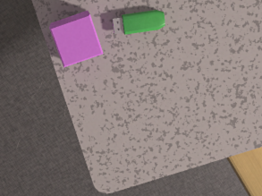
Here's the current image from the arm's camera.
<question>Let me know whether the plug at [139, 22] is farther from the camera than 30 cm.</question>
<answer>Yes</answer>
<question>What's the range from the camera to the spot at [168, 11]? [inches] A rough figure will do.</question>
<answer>16 in</answer>
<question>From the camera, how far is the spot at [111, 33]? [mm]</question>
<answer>413 mm</answer>
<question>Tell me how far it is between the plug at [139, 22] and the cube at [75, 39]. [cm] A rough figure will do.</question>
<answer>6 cm</answer>
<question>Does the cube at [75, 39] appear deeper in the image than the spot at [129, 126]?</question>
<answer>No</answer>
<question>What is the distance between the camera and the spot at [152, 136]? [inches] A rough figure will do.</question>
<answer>18 in</answer>
